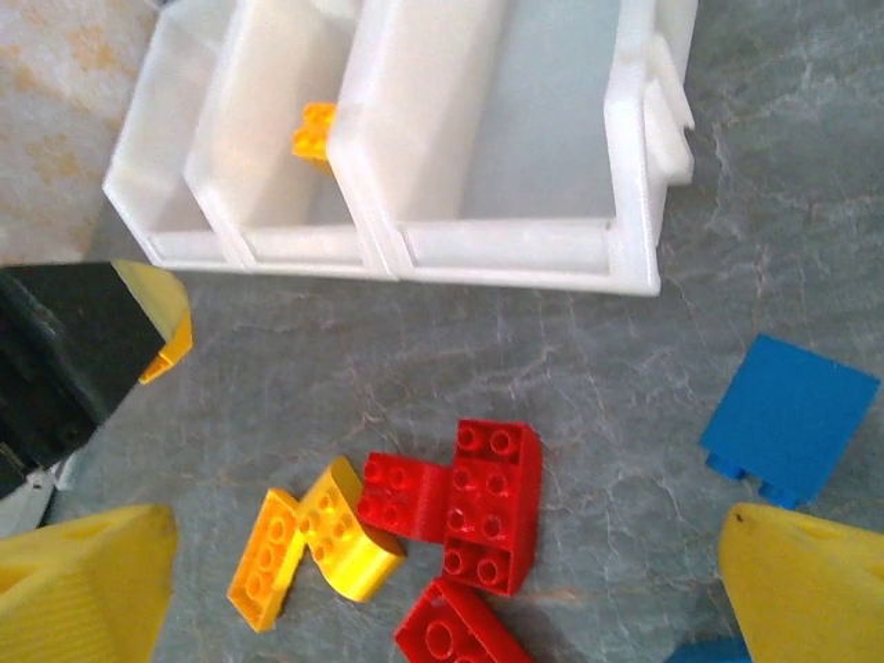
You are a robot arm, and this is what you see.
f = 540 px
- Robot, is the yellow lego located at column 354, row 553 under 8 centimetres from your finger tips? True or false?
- False.
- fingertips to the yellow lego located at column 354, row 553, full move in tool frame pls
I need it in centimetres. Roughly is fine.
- Left: 4 centimetres, then down: 13 centimetres, then forward: 11 centimetres.
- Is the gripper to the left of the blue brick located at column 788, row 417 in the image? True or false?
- True.
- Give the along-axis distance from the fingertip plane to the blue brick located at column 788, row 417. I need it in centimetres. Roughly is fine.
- About 6 centimetres.
